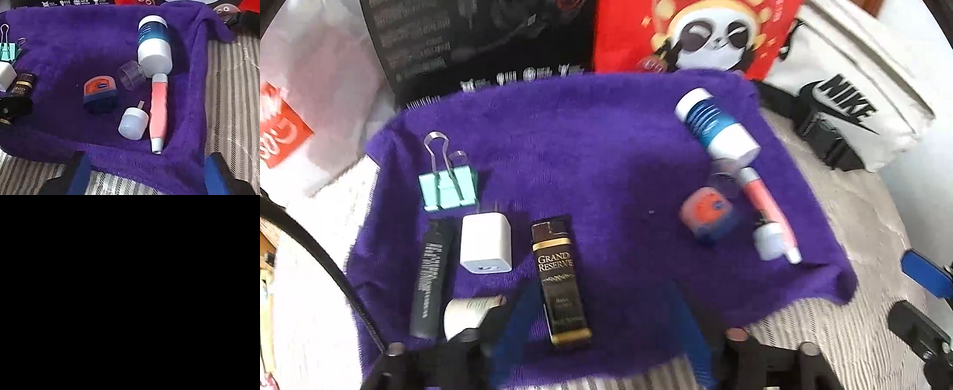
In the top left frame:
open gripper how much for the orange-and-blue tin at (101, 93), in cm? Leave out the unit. 3.5
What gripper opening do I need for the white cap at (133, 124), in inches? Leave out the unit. 0.9
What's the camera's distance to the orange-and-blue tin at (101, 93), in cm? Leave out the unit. 24.2
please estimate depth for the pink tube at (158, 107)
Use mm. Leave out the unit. 234
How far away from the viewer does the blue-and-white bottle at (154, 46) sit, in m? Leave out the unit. 0.257
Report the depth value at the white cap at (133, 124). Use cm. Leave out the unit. 21.8
